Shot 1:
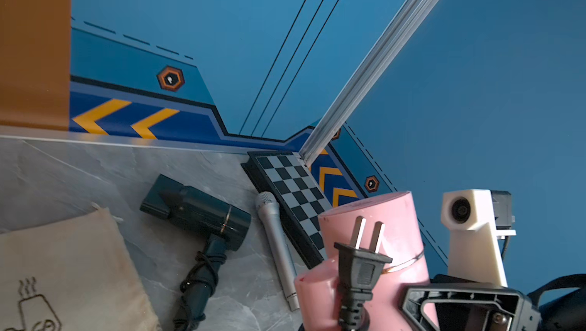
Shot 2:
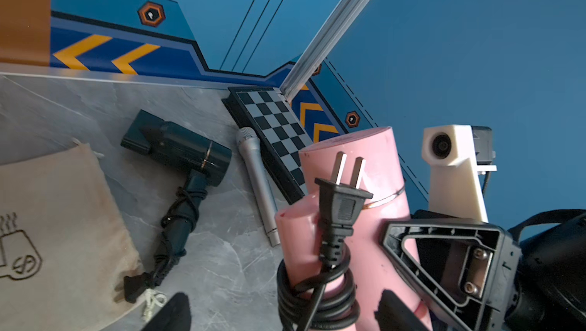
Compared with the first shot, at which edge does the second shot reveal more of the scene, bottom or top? bottom
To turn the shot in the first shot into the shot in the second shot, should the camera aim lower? yes
